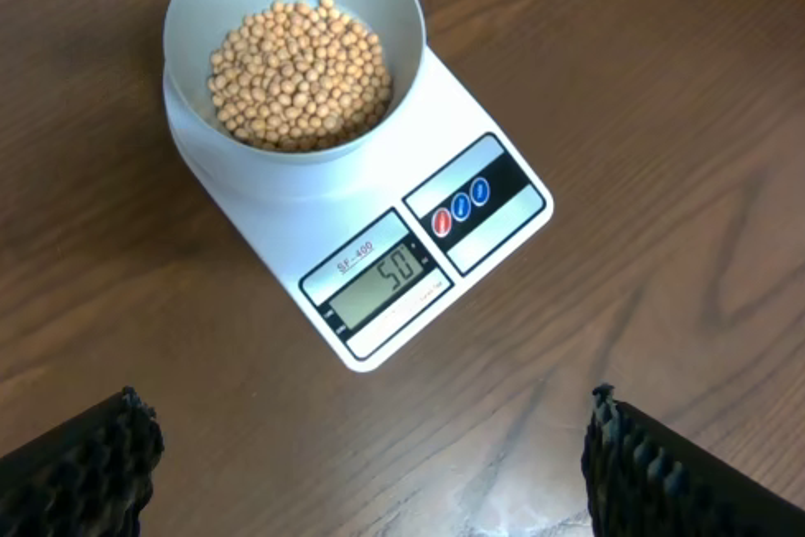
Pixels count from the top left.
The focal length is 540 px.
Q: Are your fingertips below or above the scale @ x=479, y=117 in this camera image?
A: below
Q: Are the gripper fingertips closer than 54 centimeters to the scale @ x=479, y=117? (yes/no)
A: yes
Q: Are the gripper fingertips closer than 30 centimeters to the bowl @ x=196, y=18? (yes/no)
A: yes
